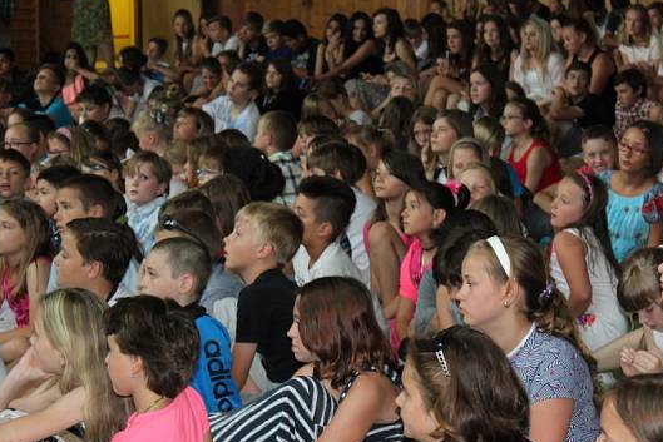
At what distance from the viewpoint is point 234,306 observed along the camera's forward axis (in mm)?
6067

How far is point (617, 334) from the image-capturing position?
252 inches

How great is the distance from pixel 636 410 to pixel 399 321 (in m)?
3.34

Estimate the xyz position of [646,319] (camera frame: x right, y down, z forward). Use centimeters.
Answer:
(107, 34, 498)

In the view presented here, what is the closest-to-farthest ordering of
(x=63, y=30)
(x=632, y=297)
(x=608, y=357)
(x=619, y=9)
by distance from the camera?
(x=632, y=297)
(x=608, y=357)
(x=619, y=9)
(x=63, y=30)

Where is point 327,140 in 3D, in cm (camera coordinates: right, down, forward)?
(-2, -44, 811)

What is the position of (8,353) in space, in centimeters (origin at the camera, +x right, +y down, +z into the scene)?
(-135, 56, 613)

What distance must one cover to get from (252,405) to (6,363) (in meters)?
1.91

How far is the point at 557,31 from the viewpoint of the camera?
1319 centimetres

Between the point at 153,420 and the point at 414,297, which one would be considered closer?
the point at 153,420

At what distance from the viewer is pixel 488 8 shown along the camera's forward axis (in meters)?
16.0

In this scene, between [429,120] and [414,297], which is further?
[429,120]

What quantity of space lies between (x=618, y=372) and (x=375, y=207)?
1.77 m

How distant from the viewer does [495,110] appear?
35.0 ft

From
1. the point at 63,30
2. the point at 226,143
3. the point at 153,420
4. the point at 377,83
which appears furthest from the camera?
the point at 63,30

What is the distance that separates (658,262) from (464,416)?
72.5 inches

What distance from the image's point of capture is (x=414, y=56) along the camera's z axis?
14.0m

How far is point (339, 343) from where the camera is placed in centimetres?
431

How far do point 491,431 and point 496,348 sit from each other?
8.7 inches

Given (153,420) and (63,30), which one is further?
(63,30)

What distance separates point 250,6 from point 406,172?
14.2 metres

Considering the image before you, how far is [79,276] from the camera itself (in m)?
5.55

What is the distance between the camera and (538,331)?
13.9 feet
